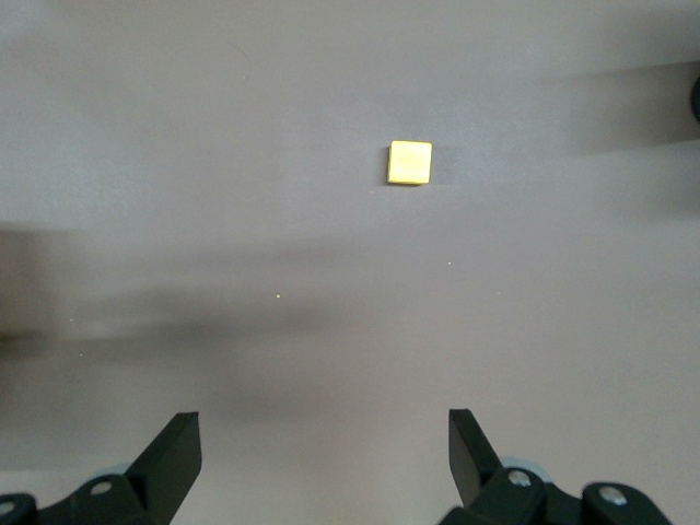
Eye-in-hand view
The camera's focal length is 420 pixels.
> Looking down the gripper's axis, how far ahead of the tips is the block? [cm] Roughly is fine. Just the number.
38
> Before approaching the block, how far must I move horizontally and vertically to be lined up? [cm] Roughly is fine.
9 to the right and 14 up
